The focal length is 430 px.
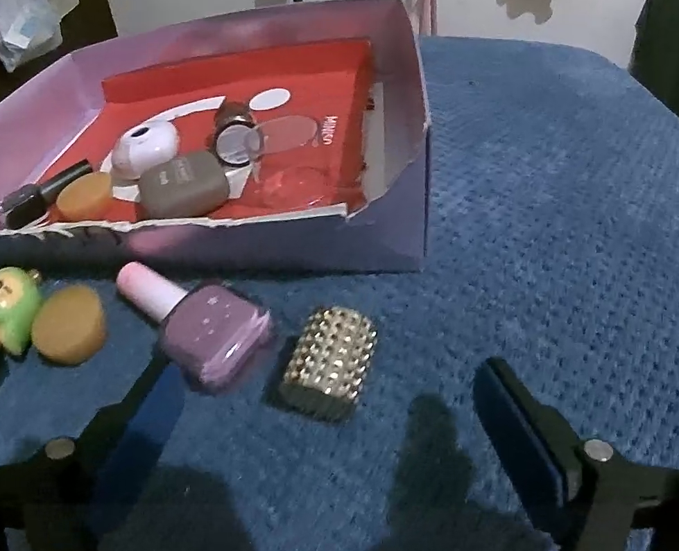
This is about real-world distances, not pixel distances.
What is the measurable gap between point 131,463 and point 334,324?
7.6cm

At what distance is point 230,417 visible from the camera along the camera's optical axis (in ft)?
0.458

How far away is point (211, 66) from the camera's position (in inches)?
12.42

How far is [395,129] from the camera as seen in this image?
0.253 m

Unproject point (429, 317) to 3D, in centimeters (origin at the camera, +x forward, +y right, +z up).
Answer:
(16.1, 3.5, -1.6)

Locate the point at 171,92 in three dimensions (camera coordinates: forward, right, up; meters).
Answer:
(0.333, -0.149, 0.162)

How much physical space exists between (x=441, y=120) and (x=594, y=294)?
0.522 ft

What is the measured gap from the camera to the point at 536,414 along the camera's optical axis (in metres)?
0.084

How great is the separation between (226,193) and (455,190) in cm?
11.9

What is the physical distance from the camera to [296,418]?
5.43 inches

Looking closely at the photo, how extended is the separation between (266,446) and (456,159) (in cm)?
18.3

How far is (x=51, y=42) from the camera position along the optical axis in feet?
2.519

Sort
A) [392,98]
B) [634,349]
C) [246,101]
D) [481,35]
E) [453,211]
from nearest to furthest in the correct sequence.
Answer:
[634,349]
[453,211]
[392,98]
[246,101]
[481,35]

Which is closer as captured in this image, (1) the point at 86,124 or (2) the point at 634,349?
(2) the point at 634,349

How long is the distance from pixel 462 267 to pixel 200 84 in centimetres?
28.0

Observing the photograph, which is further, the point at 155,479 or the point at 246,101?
the point at 246,101

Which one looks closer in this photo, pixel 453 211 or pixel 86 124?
pixel 453 211

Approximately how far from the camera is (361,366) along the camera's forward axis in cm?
13.0

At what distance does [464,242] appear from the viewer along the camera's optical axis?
186 mm

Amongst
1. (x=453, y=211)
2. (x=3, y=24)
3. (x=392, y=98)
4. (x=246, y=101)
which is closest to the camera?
(x=453, y=211)

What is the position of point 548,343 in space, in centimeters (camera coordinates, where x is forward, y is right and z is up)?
(14.6, 7.9, -2.7)

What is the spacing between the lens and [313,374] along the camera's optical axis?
12.3cm

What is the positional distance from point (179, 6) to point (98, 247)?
1.354m
